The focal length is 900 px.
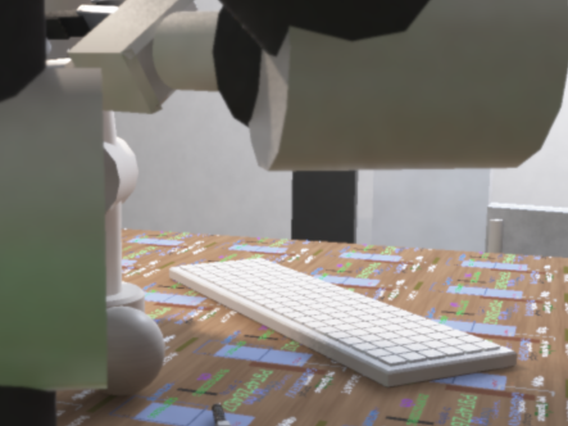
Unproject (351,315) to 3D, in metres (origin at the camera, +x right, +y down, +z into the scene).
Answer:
(0.064, 0.096, 0.859)

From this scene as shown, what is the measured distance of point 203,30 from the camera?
0.449 meters

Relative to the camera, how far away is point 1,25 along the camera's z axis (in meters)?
0.242

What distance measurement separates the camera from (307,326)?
820mm

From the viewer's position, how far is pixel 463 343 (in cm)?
77.4

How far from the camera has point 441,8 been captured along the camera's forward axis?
356 mm

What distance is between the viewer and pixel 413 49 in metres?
0.352

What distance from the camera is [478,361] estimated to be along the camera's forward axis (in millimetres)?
746

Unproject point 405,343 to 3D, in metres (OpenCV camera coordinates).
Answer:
(0.102, 0.110, 0.769)

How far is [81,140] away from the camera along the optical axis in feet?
0.797

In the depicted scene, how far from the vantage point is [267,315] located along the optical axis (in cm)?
86.6
